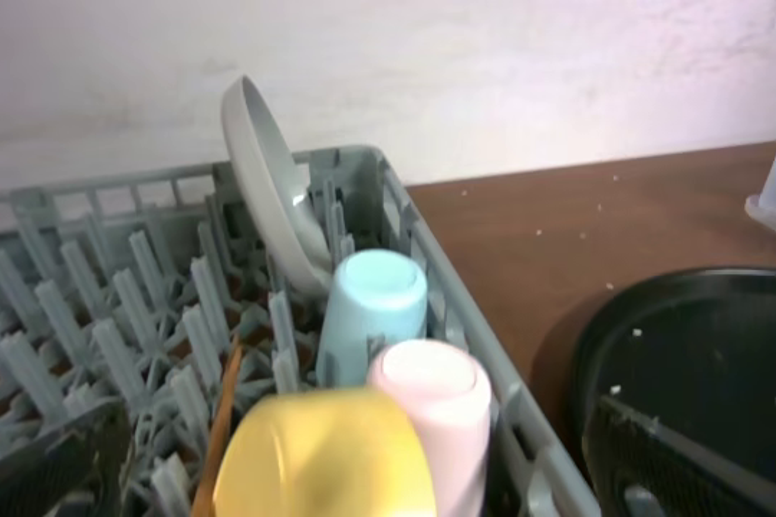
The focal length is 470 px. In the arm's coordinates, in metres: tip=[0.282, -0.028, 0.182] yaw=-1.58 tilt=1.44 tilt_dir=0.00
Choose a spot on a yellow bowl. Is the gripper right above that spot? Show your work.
Yellow bowl: pixel (324, 458)
Going straight down, the gripper lands: below the image
Offset right in the image ≈ -0.018 m
Offset up in the image ≈ 0.043 m
Image right, in the arm's axes = (cos(yaw), sin(yaw)) = (cos(-1.58), sin(-1.58)) = (-0.009, -1.000)
Image up, in the arm's axes = (-sin(yaw), cos(yaw)) = (1.000, -0.009)
Move = offset right × image right + offset up × image up = -0.018 × (-0.009, -1.000) + 0.043 × (1.000, -0.009) = (0.043, 0.018) m
New position = tip + move = (0.282, -0.028) + (0.043, 0.018) = (0.325, -0.010) m
Length of the move = √(0.043² + 0.018²) = 0.047 m
Lined up (within 0.02 m)? 0.047 ≥ 0.02, so no
